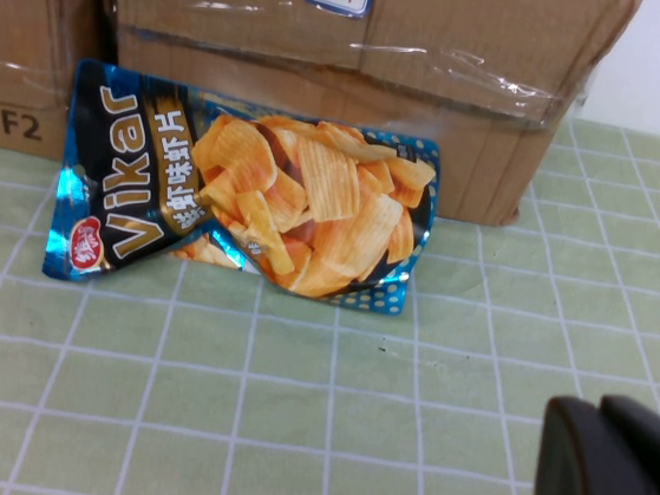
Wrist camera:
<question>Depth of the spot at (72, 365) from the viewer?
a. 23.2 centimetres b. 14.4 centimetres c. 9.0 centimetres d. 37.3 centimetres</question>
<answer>d. 37.3 centimetres</answer>
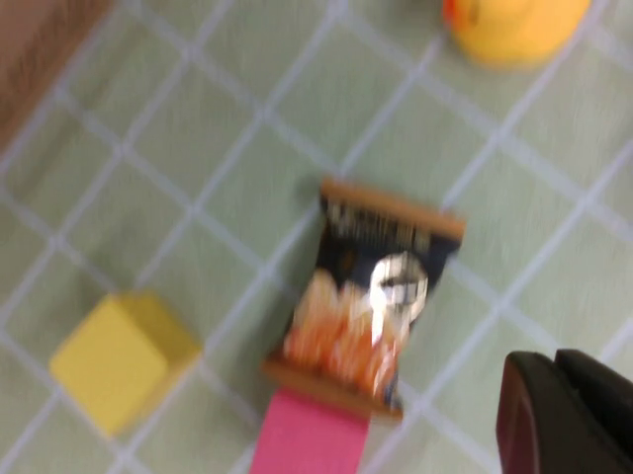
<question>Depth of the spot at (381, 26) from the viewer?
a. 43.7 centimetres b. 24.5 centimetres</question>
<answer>b. 24.5 centimetres</answer>
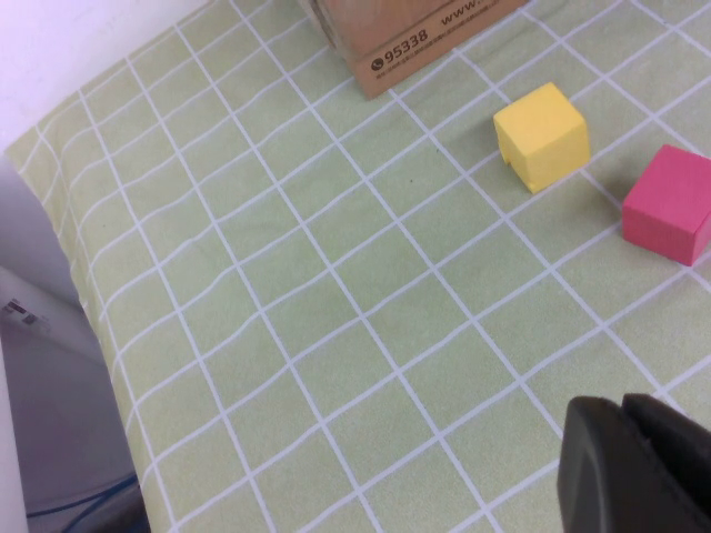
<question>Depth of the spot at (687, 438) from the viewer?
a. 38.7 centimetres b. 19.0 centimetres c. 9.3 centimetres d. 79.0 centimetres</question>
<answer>c. 9.3 centimetres</answer>
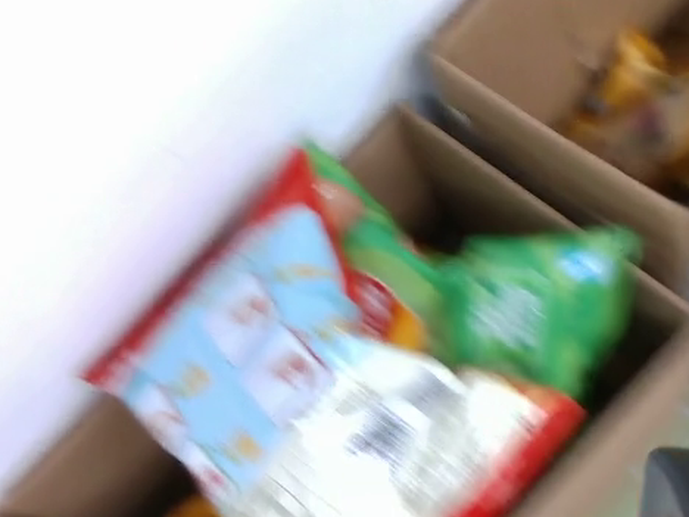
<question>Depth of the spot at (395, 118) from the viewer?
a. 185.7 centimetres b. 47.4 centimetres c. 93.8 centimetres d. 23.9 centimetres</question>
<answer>b. 47.4 centimetres</answer>
